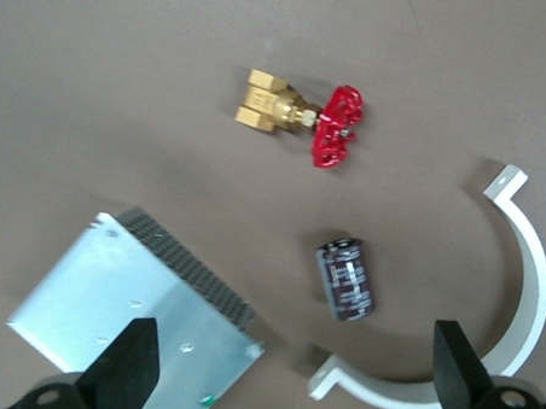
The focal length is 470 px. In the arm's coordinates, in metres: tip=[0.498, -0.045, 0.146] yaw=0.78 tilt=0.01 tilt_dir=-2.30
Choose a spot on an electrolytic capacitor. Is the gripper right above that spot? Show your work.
Electrolytic capacitor: at (346, 278)
Where the gripper would land: (312, 240)
Error right in the picture ≈ 0.022 m
Error up in the picture ≈ -0.019 m
Picture right, in the arm's axes = (cos(yaw), sin(yaw)) = (cos(0.78), sin(0.78)) = (0.711, 0.703)
Picture up, in the arm's axes = (-sin(yaw), cos(yaw)) = (-0.703, 0.711)
Move = error right × picture right + error up × picture up = 0.022 × (0.711, 0.703) + (-0.019) × (-0.703, 0.711) = (0.029, 0.002) m
Goal = tip + move = (0.498, -0.045) + (0.029, 0.002) = (0.527, -0.043) m
Length of the move = √(0.029² + 0.002²) = 0.029 m
Lined up (within 0.02 m)? 0.029 ≥ 0.02, so no
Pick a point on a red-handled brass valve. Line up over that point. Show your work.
Red-handled brass valve: at (296, 114)
Where the gripper would land: (312, 240)
Error right in the picture ≈ -0.006 m
Error up in the picture ≈ 0.085 m
Picture right, in the arm's axes = (cos(yaw), sin(yaw)) = (cos(0.78), sin(0.78)) = (0.711, 0.703)
Picture up, in the arm's axes = (-sin(yaw), cos(yaw)) = (-0.703, 0.711)
Move = error right × picture right + error up × picture up = -0.006 × (0.711, 0.703) + 0.085 × (-0.703, 0.711) = (-0.064, 0.056) m
Goal = tip + move = (0.498, -0.045) + (-0.064, 0.056) = (0.434, 0.011) m
Length of the move = √((-0.064)² + 0.056²) = 0.085 m
Lined up before the move (within 0.02 m)? 0.085 ≥ 0.02, so no
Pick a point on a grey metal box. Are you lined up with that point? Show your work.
Grey metal box: at (164, 301)
Where the gripper would land: (312, 240)
Error right in the picture ≈ -0.089 m
Error up in the picture ≈ -0.027 m
Picture right, in the arm's axes = (cos(yaw), sin(yaw)) = (cos(0.78), sin(0.78)) = (0.711, 0.703)
Picture up, in the arm's axes = (-sin(yaw), cos(yaw)) = (-0.703, 0.711)
Move = error right × picture right + error up × picture up = -0.089 × (0.711, 0.703) + (-0.027) × (-0.703, 0.711) = (-0.044, -0.082) m
Goal = tip + move = (0.498, -0.045) + (-0.044, -0.082) = (0.454, -0.127) m
Length of the move = √((-0.044)² + (-0.082)²) = 0.093 m
Lined up (within 0.02 m)? 0.093 ≥ 0.02, so no
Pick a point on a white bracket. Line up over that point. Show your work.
White bracket: at (527, 273)
Where the gripper would land: (312, 240)
Error right in the picture ≈ 0.144 m
Error up in the picture ≈ -0.023 m
Picture right, in the arm's axes = (cos(yaw), sin(yaw)) = (cos(0.78), sin(0.78)) = (0.711, 0.703)
Picture up, in the arm's axes = (-sin(yaw), cos(yaw)) = (-0.703, 0.711)
Move = error right × picture right + error up × picture up = 0.144 × (0.711, 0.703) + (-0.023) × (-0.703, 0.711) = (0.119, 0.085) m
Goal = tip + move = (0.498, -0.045) + (0.119, 0.085) = (0.617, 0.040) m
Length of the move = √(0.119² + 0.085²) = 0.146 m
Lined up before the move (within 0.02 m)? 0.146 ≥ 0.02, so no
